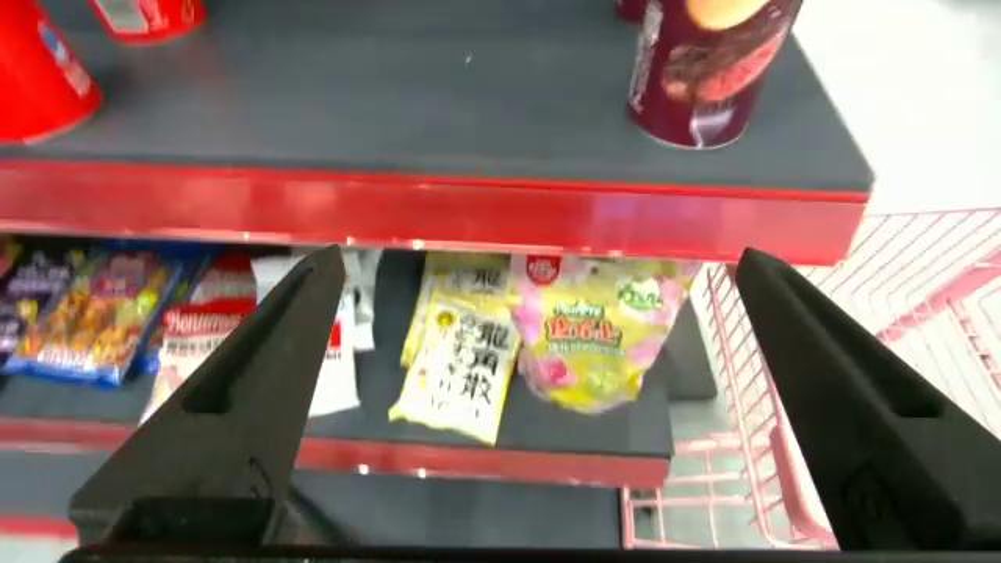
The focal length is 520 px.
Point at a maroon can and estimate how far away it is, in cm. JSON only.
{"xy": [710, 39], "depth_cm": 22.2}
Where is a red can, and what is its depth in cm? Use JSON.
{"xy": [50, 93], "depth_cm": 27.4}
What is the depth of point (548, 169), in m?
0.260
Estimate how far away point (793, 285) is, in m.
0.106
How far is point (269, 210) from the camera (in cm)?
27.9
